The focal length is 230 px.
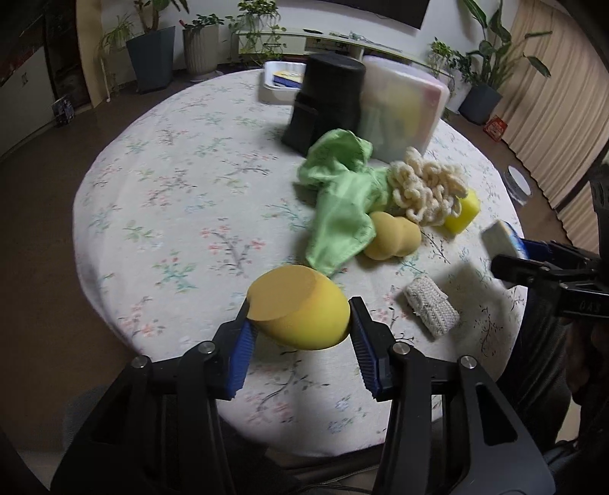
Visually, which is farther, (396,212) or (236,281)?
(396,212)

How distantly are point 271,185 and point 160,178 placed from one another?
0.126 m

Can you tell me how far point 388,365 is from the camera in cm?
6.8

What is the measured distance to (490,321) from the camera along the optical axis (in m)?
0.174

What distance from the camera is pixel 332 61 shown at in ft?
0.613

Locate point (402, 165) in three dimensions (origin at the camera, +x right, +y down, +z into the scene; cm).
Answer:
(8.4, -6.6, 18.0)

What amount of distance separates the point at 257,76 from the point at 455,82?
2.386m

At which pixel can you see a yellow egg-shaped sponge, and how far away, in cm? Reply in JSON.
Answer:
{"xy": [296, 324], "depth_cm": 8.9}

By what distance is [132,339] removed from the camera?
130 millimetres

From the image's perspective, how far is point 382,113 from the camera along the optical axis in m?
0.229

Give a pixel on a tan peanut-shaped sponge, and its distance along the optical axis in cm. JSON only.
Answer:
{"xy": [394, 235], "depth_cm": 17.2}

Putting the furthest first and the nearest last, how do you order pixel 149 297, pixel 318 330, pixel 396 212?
pixel 396 212 > pixel 149 297 > pixel 318 330

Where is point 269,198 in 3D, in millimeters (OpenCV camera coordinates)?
(-32, -42, 219)

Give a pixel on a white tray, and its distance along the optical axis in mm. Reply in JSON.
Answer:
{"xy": [279, 95], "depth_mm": 322}

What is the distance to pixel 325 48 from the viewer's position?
5.116 feet

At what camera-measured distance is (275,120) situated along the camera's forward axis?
0.986 ft

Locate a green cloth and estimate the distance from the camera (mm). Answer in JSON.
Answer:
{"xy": [343, 198], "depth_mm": 155}

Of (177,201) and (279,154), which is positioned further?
(279,154)

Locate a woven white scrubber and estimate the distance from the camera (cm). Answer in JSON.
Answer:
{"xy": [431, 310], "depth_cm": 15.8}

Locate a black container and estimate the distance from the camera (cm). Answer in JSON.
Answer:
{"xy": [327, 99], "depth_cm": 21.3}

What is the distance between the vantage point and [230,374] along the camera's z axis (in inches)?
2.59

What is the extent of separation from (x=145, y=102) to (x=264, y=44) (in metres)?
0.978

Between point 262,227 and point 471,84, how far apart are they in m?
2.791
